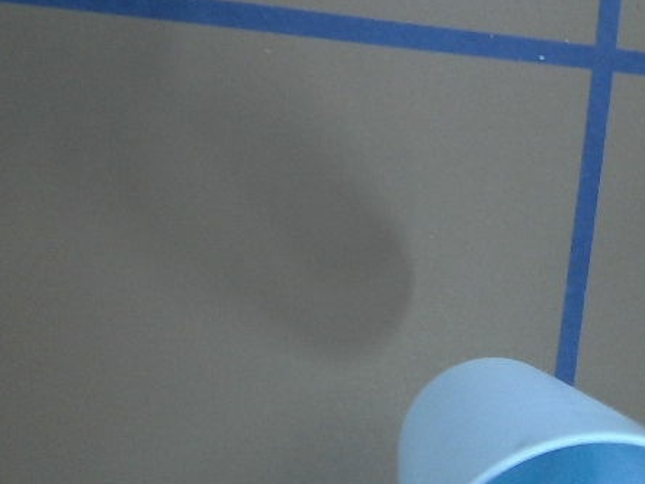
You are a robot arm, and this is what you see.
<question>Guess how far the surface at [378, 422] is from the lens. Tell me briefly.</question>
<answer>296 mm.</answer>
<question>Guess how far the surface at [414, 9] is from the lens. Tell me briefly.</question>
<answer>269 mm.</answer>
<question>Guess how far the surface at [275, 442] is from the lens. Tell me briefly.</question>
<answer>290 mm.</answer>
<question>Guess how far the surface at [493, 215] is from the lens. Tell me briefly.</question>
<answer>288 mm.</answer>
